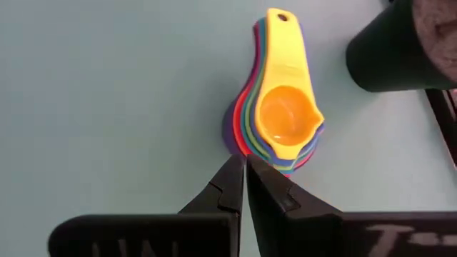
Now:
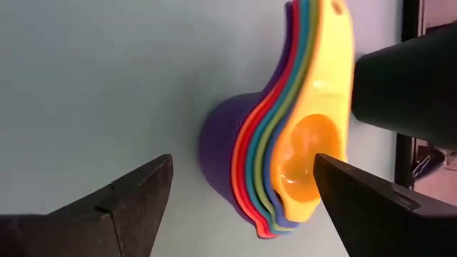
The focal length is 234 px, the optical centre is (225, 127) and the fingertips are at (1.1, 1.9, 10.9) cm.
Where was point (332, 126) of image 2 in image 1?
[298, 91]
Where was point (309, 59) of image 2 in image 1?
[267, 54]
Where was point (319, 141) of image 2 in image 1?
[296, 103]
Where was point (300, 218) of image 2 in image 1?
[290, 156]
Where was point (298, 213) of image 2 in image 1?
[287, 153]
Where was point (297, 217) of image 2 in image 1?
[287, 156]
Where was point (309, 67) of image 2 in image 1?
[267, 58]
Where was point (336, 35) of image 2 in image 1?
[284, 34]
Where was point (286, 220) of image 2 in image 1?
[279, 159]
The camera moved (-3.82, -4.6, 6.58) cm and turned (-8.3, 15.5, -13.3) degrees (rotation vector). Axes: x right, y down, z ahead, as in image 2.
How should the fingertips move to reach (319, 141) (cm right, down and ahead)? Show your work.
Same point in image 1: (296, 103)
Lens distortion: small
Corrected for the turn = (296, 103) rotated by (8.3, -15.5, 13.3) degrees = (239, 80)
Shift in x = 239 - 319 = -80 px
Pixels from centre = 239 - 225 = 14 px
Depth = (focal length * move right - pixels from centre * move ahead) / shift = (234 * (-3.82) - 14 * 6.58) / (-80) = (-893.88 - 92.12) / (-80) = -986 / (-80) = 12.3 cm
Right of the camera = (x - centre x) * depth / focal length = (319 - 225) * 12.3 / 234 = 4.9 cm
Down from the camera = (y - centre y) * depth / focal length = (141 - 127) * 12.3 / 234 = 0.7 cm
From the fingertips = (right, down, depth) - fingertips = (4.9, 0.7, 12.3) - (1.1, 1.9, 10.9) = (3.8, -1.2, 1.4) cm
Between the fingers? no
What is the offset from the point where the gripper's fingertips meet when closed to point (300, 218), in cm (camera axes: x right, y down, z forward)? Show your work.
Same point in image 1: (290, 156)
Lens distortion: small
Corrected for the turn = (290, 156) rotated by (8.3, -15.5, 13.3) degrees = (221, 128)
Shift in y = 128 - 218 = -90 px
Pixels from centre = 128 - 127 = 1 px
Depth = (focal length * move down - pixels from centre * move ahead) / shift = (234 * (-4.6) - 1 * 6.58) / (-90) = (-1076.4 - 6.58) / (-90) = -1082.98 / (-90) = 12.0 cm
Right of the camera = (x - centre x) * depth / focal length = (300 - 225) * 12.0 / 234 = 3.8 cm
Down from the camera = (y - centre y) * depth / focal length = (218 - 127) * 12.0 / 234 = 4.7 cm
From the fingertips = (right, down, depth) - fingertips = (3.8, 4.7, 12.0) - (1.1, 1.9, 10.9) = (2.7, 2.8, 1.1) cm
Between the fingers? no
